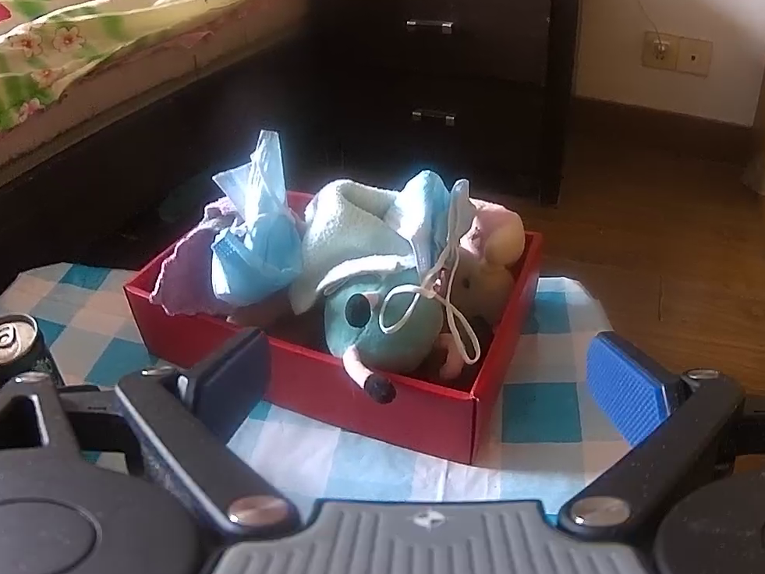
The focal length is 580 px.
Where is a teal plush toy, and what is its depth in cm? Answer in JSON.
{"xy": [365, 308], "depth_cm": 34.0}
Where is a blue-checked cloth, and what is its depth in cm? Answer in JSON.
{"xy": [550, 441], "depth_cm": 35.9}
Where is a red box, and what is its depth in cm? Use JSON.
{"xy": [438, 420], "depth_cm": 33.1}
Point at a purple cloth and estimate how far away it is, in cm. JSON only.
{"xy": [182, 287], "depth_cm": 36.1}
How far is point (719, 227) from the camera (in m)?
1.09
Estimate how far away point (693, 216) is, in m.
1.13
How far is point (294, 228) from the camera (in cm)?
38.6
